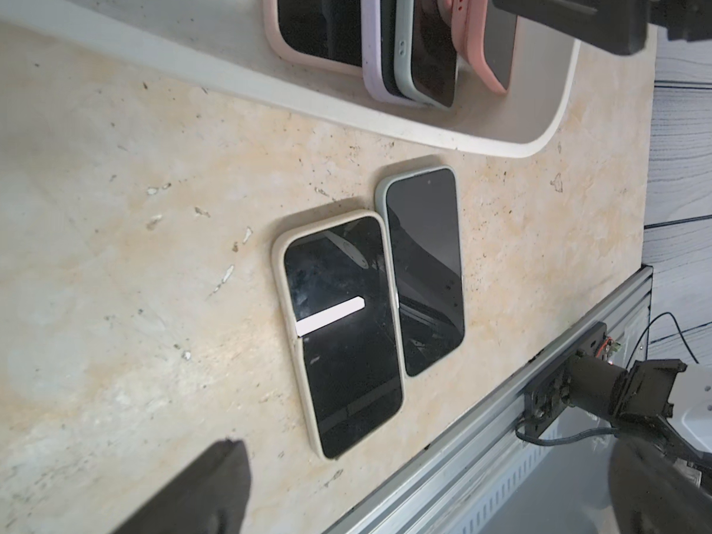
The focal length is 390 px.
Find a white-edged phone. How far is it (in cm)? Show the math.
Location: (334, 279)
Edge pixels: (322, 221), (368, 433)
Size in pixels = sqrt((368 - 322)**2 + (433 - 221)**2) = 217 px
Actual size ~ 14.6 cm
Depth = focal length * actual size / size in pixels = 390 * 14.6 / 217 = 26.2 cm
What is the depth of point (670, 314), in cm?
68.0
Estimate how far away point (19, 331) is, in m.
0.157
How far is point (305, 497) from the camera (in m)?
0.261
